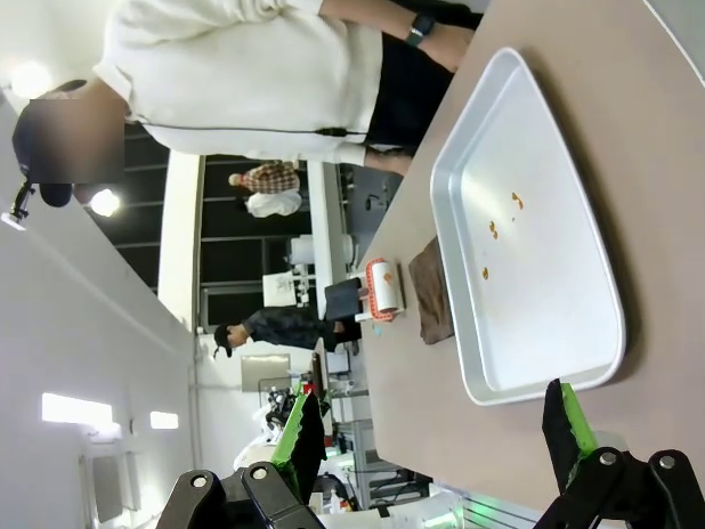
Estimate the distance between the camera and the surface at 251,418. No need to be exact.
about 19 ft
Estimate the distance between the camera and the surface at 134,489. No need to be exact.
about 10 ft
Estimate the distance between the camera and the surface at 105,432. No need to be exact.
about 9 ft
Estimate the distance between the camera and the surface at 59,243. No need to be exact.
about 8 ft
Estimate the distance between the camera and the surface at 2,250. No need to be exact.
about 6 ft
